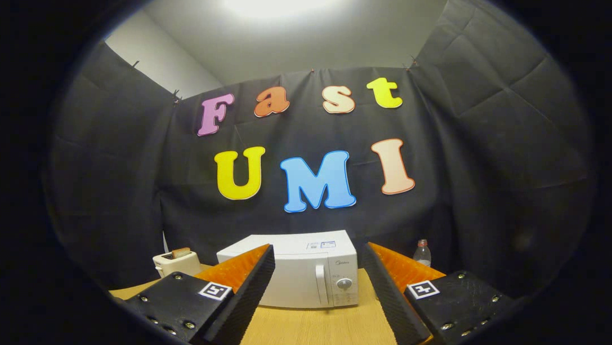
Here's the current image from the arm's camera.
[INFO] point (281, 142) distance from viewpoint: 97.3 cm.
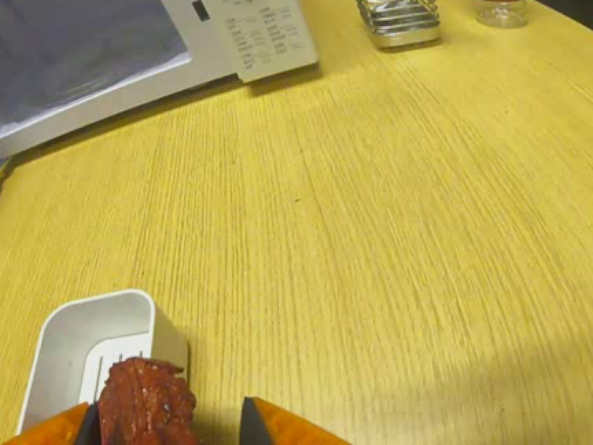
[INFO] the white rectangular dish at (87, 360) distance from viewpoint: 22.2 cm.
